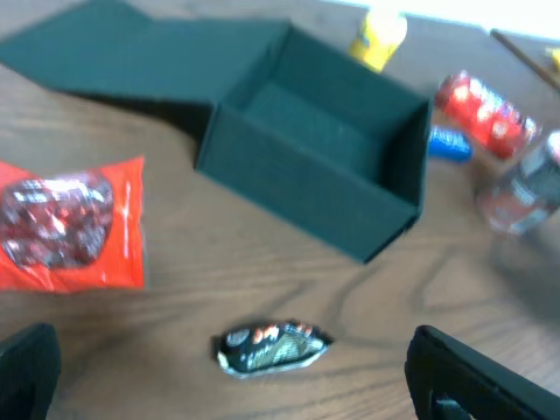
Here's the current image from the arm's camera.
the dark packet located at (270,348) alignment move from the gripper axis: 1.1 inches to the right, then 4.7 inches down
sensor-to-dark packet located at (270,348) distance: 9.9 inches
